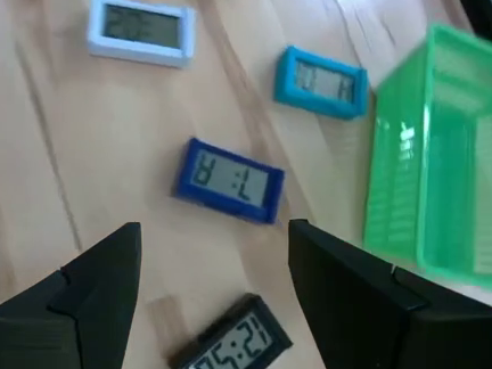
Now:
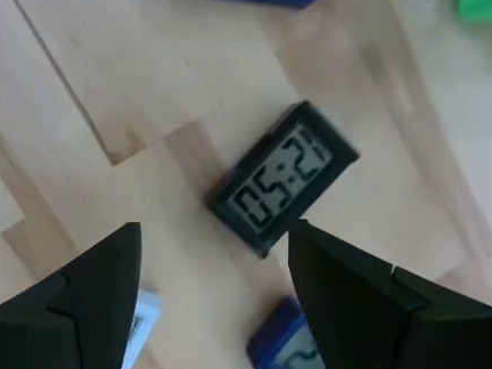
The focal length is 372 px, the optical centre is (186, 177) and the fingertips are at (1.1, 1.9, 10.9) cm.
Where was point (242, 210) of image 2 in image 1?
out of view
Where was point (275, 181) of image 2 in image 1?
[227, 355]
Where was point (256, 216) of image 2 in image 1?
out of view
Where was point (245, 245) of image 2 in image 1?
out of view
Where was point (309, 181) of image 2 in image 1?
[253, 359]
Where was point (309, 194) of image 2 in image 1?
out of view
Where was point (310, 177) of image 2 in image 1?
[255, 355]
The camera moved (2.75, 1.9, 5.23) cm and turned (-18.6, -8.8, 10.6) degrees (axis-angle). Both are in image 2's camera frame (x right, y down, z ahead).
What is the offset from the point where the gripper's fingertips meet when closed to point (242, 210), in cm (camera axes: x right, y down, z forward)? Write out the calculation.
Match in image 1: out of view, so can't triangulate
Depth by eye ~ 16.1 cm
Right of the camera = (x - centre x) * depth / focal length = (242 - 186) * 16.1 / 372 = 2.4 cm
Down from the camera = (y - centre y) * depth / focal length = (210 - 177) * 16.1 / 372 = 1.4 cm
Offset = (right, down, depth) - fingertips = (2.4, 1.4, 16.1) - (1.1, 1.9, 10.9) = (1.3, -0.5, 5.2) cm
Between the fingers? no
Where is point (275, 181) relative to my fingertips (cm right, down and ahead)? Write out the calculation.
Match in image 1: (227, 355)
Lens distortion: small
Corrected for the turn = (227, 355) rotated by (18.6, 8.8, -10.6) degrees = (300, 212)
Shift in y = 212 - 181 = 31 px
Pixels from centre = 212 - 177 = 35 px
Depth = (focal length * move down - pixels from centre * move ahead) / shift = (372 * 1.9 - 35 * 5.23) / 31 = (706.8 - 183.05) / 31 = 523.75 / 31 = 16.9 cm
Right of the camera = (x - centre x) * depth / focal length = (275 - 186) * 16.9 / 372 = 4.0 cm
Down from the camera = (y - centre y) * depth / focal length = (181 - 177) * 16.9 / 372 = 0.2 cm
Offset = (right, down, depth) - fingertips = (4.0, 0.2, 16.9) - (1.1, 1.9, 10.9) = (2.9, -1.7, 6.0) cm
Between the fingers? no
